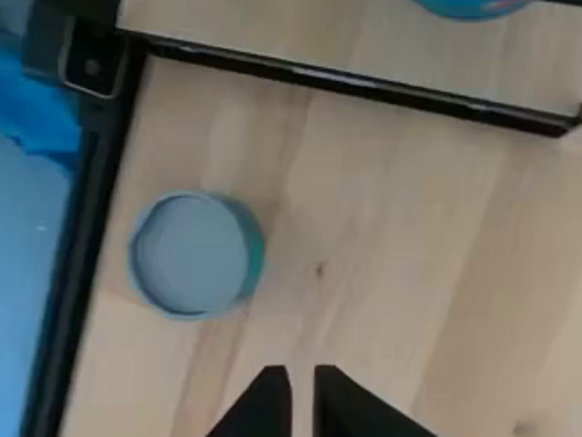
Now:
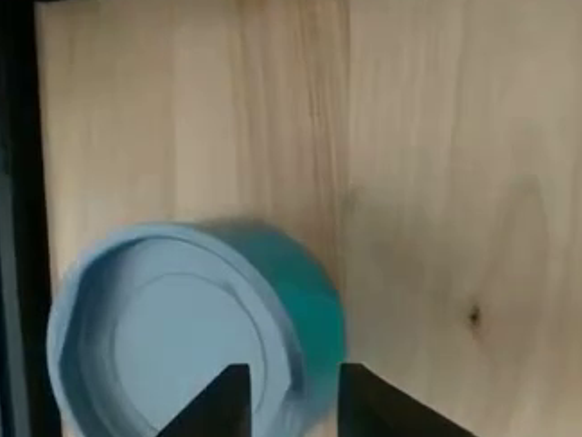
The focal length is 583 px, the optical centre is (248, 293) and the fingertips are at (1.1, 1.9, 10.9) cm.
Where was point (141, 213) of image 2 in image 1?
[179, 179]
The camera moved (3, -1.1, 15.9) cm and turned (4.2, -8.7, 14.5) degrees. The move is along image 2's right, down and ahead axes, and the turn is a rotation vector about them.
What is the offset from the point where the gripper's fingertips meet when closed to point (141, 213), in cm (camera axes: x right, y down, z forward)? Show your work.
Same point in image 1: (179, 179)
Lens distortion: small
With the camera's turn undone = (179, 179) rotated by (-4.2, 8.7, -14.5) degrees = (247, 233)
Parallax in x = 247 - 141 = 106 px
Pixels from centre = 247 - 248 = -1 px
Depth = (focal length * move right - pixels from centre * move ahead) / parallax = (583 * 3 - (-1) * 15.9) / 106 = (1749 - (-15.9)) / 106 = 1764.9 / 106 = 16.7 cm
Right of the camera = (x - centre x) * depth / focal length = (141 - 248) * 16.7 / 583 = -3.1 cm
Down from the camera = (y - centre y) * depth / focal length = (213 - 293) * 16.7 / 583 = -2.3 cm
From the fingertips = (right, down, depth) - fingertips = (-3.1, -2.3, 16.7) - (1.1, 1.9, 10.9) = (-4.2, -4.2, 5.8) cm
Between the fingers? no
